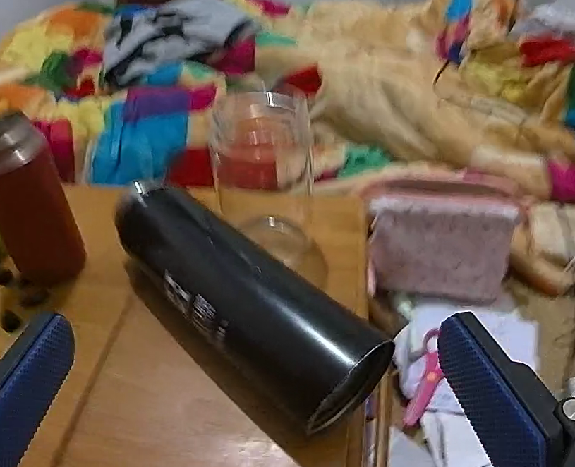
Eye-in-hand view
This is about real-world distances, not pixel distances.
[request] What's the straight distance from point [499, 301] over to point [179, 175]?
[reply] ~45 cm.
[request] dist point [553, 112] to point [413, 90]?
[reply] ~24 cm.
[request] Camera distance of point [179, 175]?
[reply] ~57 cm.
